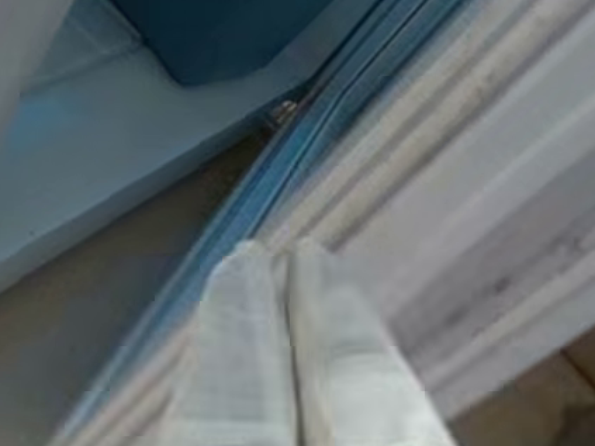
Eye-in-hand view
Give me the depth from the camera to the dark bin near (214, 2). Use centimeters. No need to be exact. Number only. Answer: 42
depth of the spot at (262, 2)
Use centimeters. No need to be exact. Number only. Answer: 43
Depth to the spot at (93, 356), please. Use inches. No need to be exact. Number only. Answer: 16
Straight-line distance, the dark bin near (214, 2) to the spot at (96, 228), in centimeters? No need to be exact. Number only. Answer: 12
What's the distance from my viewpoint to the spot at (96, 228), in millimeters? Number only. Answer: 424
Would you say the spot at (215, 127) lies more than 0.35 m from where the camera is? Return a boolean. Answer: true
